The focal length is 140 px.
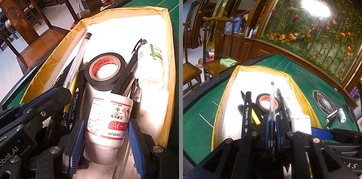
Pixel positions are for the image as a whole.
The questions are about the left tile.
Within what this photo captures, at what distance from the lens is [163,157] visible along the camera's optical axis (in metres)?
0.06

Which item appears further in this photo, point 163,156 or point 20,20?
point 20,20

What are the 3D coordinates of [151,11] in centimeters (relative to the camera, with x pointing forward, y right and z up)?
(19.5, 10.3, 13.6)

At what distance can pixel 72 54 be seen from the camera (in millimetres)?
261

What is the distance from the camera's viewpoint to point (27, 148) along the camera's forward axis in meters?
0.09

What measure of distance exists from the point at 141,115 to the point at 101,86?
65 mm

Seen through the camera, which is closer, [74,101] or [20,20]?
[74,101]

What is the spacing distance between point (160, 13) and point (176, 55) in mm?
80

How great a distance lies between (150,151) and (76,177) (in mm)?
102

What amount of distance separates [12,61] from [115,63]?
2707 millimetres

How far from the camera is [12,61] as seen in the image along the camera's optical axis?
235.2cm

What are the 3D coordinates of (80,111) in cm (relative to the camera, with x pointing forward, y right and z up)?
(16.5, -1.1, -2.6)

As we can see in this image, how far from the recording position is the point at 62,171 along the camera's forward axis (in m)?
0.07

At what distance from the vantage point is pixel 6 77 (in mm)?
2093

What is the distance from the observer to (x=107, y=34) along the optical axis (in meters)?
0.25

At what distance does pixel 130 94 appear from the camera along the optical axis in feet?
0.54

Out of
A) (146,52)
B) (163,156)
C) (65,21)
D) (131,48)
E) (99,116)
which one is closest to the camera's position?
(163,156)
